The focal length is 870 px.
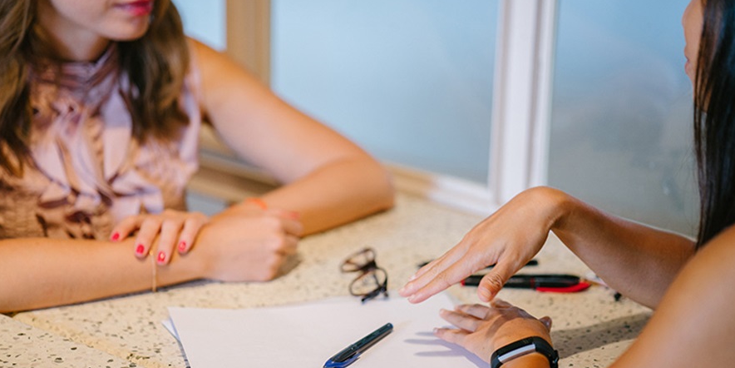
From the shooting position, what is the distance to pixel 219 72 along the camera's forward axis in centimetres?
156

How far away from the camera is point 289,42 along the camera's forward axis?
2.09 metres

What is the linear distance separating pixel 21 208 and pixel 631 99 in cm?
98

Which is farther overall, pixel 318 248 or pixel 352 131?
pixel 352 131

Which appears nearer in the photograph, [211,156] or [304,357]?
[304,357]

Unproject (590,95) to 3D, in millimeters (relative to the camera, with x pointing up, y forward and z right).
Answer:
(148, 1455, 373)

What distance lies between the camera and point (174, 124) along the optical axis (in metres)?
1.50

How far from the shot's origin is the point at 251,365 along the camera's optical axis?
96 cm

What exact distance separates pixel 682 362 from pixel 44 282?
30.5 inches

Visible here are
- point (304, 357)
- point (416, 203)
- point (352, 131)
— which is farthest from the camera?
point (352, 131)

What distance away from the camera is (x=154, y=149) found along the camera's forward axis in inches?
57.8

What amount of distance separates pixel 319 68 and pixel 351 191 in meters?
0.64

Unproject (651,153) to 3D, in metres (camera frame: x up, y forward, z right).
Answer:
(0.05, 1.38, 0.45)

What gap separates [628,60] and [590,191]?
239mm

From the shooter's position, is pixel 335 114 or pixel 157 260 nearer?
pixel 157 260

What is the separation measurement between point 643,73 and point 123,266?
2.73ft

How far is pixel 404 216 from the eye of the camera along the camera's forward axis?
1.57 meters

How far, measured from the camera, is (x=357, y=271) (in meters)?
1.27

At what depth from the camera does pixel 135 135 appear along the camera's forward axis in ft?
4.76

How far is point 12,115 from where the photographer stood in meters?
1.31

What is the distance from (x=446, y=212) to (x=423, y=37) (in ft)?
1.19

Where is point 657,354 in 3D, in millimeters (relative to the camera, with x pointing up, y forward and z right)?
(-142, 728, 242)

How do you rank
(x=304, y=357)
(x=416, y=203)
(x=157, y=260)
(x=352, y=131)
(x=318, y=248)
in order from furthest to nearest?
1. (x=352, y=131)
2. (x=416, y=203)
3. (x=318, y=248)
4. (x=157, y=260)
5. (x=304, y=357)
